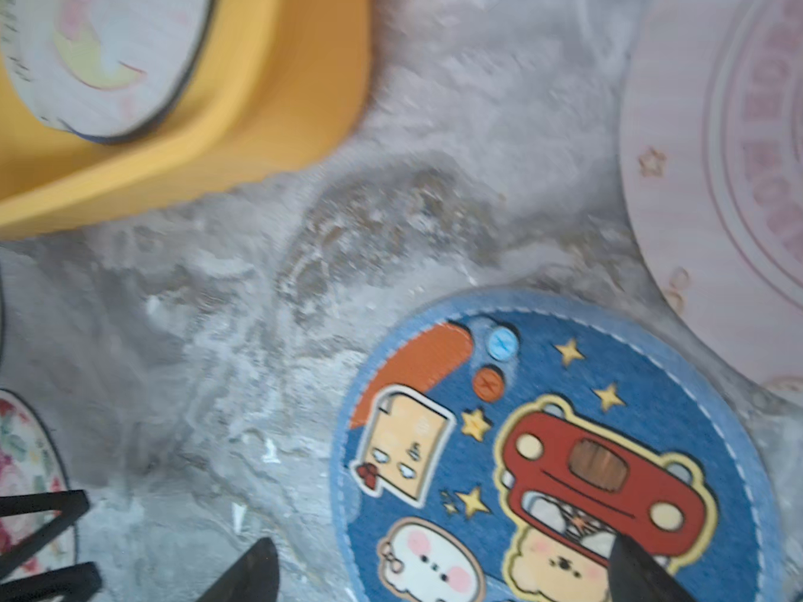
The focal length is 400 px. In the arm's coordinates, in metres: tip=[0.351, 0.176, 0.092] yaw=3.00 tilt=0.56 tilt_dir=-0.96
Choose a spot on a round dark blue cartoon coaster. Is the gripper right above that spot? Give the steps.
Round dark blue cartoon coaster: at (531, 431)
Going straight down, the gripper lands at: (525, 452)
Offset right in the picture ≈ 0.003 m
Offset up in the picture ≈ 0.008 m
Picture right, in the arm's axes = (cos(yaw), sin(yaw)) = (cos(3.00), sin(3.00)) = (-0.990, 0.141)
Picture up, in the arm's axes = (-sin(yaw), cos(yaw)) = (-0.141, -0.990)
Move = offset right × picture right + offset up × picture up = 0.003 × (-0.990, 0.141) + 0.008 × (-0.141, -0.990) = (-0.004, -0.007) m
Target = tip + move = (0.351, 0.176) + (-0.004, -0.007) = (0.347, 0.169) m
Distance to move = √((-0.004)² + (-0.007)²) = 0.008 m
Lined up (within 0.02 m)? 0.008 < 0.02, so yes
